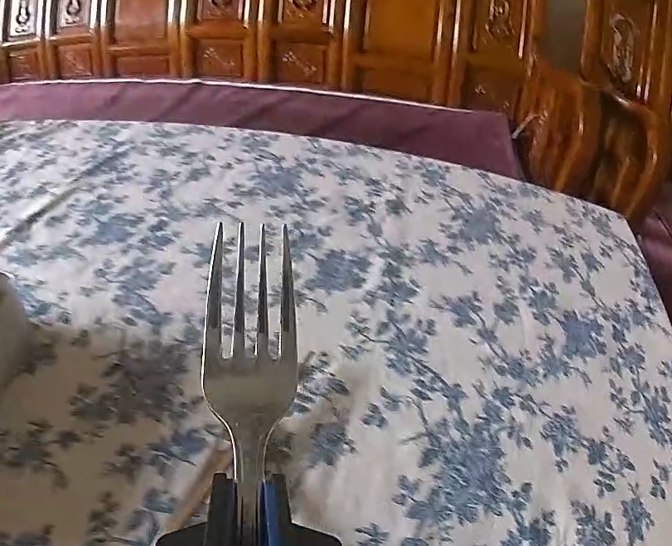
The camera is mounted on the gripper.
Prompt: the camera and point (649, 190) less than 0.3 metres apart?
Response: no

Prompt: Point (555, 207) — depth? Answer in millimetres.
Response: 619 millimetres

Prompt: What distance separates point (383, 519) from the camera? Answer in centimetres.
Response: 27.4 centimetres

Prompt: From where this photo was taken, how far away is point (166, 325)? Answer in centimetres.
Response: 38.2 centimetres

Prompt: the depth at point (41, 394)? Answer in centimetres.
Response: 31.4 centimetres

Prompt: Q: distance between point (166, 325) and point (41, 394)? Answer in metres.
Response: 0.113 metres

